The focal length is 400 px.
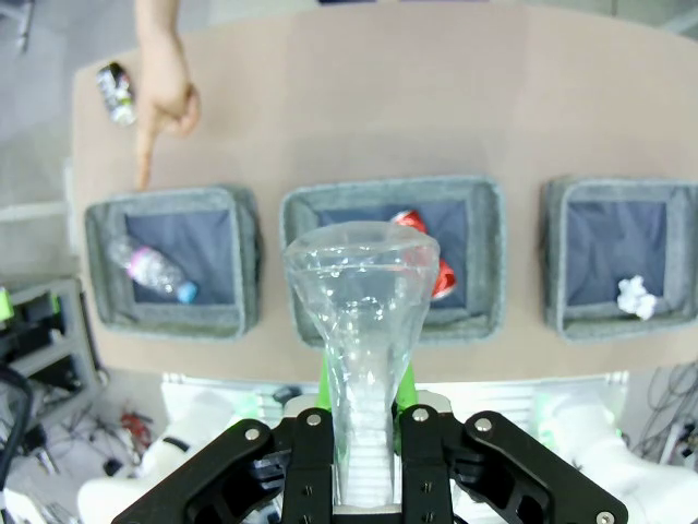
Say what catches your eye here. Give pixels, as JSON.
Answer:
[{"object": "clear label-less bottle", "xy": [362, 317]}]

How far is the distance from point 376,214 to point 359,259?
451 mm

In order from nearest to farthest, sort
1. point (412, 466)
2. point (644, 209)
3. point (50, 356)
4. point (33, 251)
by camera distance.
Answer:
point (412, 466), point (644, 209), point (50, 356), point (33, 251)

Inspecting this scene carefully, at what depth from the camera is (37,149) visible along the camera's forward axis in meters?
1.600

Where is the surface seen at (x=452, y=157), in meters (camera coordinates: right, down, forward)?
(0.152, -0.162, 0.541)

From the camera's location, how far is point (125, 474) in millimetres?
1695

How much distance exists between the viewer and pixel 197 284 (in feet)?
2.063

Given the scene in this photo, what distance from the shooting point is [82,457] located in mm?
1957

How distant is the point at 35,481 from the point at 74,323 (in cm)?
205.7

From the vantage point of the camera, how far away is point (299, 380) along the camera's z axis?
644 mm

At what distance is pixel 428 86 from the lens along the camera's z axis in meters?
0.524

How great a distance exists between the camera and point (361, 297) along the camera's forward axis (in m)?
0.119

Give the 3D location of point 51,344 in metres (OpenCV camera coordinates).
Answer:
(-1.334, 0.331, 1.438)

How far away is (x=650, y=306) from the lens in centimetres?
49.8

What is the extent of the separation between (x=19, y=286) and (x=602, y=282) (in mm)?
2226

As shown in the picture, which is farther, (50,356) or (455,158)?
(50,356)

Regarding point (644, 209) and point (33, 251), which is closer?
point (644, 209)

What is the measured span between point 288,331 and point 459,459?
546 millimetres
